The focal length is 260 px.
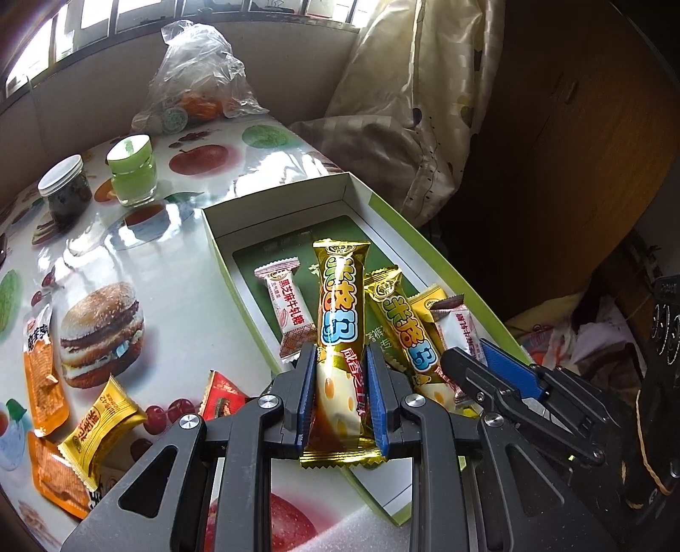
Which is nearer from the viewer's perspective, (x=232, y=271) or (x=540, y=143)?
(x=232, y=271)

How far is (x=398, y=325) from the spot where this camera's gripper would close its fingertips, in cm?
5.4

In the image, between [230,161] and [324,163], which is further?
[324,163]

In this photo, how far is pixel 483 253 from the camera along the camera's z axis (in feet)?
2.680

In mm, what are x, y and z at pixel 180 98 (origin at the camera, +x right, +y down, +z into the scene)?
(-249, -296, 278)

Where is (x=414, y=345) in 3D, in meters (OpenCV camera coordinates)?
(0.048, 0.038, 0.157)

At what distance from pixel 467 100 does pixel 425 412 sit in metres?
0.613

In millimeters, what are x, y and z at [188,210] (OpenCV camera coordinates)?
(-147, -73, 221)

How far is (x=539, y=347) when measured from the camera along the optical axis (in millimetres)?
612

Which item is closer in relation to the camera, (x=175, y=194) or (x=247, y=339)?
(x=247, y=339)

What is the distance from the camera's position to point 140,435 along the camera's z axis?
0.108 meters

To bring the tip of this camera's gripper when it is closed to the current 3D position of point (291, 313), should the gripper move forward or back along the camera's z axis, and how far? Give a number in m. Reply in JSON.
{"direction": "forward", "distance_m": 0.028}

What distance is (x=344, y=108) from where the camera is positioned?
0.544 meters

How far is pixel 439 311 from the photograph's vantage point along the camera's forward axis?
155 millimetres

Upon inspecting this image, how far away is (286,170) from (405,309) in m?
0.220

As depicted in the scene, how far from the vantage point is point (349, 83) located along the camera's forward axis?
503 millimetres

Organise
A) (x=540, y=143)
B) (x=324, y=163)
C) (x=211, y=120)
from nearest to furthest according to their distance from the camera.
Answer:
1. (x=324, y=163)
2. (x=211, y=120)
3. (x=540, y=143)

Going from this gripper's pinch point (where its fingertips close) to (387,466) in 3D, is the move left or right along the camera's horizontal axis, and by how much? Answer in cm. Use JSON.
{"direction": "right", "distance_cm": 3.0}

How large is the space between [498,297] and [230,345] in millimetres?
931

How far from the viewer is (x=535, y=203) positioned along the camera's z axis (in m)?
0.598

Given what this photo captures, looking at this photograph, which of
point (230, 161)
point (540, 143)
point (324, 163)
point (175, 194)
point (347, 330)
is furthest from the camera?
point (540, 143)

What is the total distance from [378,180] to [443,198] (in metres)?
0.155

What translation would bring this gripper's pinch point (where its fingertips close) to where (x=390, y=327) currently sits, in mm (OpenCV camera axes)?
(35, -7, 40)

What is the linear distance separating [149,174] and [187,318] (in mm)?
173

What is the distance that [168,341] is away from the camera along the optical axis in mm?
149

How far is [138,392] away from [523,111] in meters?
0.937

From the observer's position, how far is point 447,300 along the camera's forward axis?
157mm
